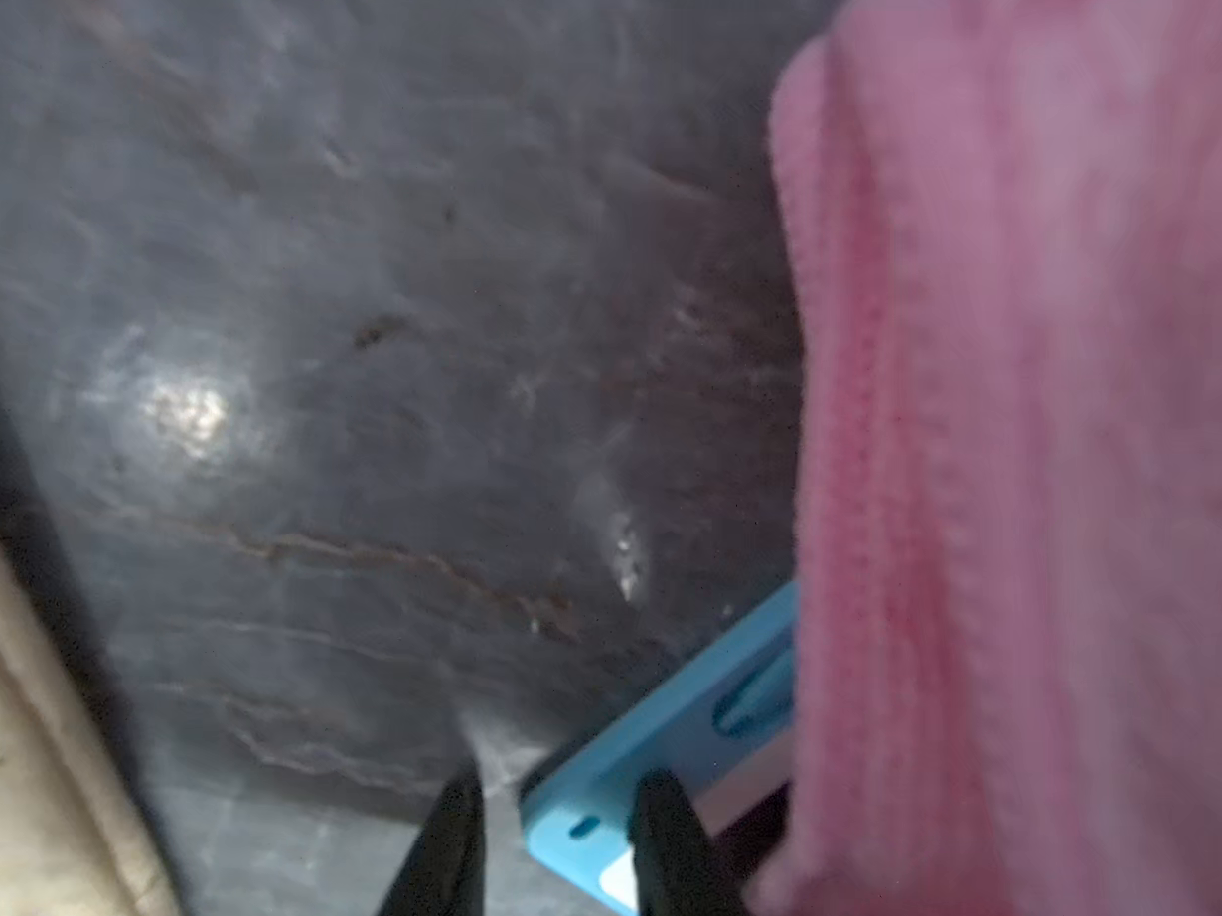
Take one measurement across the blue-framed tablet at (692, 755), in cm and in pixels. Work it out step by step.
Real span ≈ 2.2 cm
Edge pixels: (644, 698), (743, 814)
Apparent span = sqrt((743 - 644)^2 + (814 - 698)^2) = 153 px
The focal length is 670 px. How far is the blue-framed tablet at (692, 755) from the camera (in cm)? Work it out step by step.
Distance from the camera = focal length * real span / apparent span = 670 * 2.2 / 153 = 9.6 cm
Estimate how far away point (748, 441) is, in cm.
8.1
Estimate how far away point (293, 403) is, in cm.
7.1
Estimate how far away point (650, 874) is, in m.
0.08
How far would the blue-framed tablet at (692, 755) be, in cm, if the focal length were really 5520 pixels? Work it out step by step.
Distance from the camera = focal length * real span / apparent span = 5520 * 2.2 / 153 = 79.4 cm
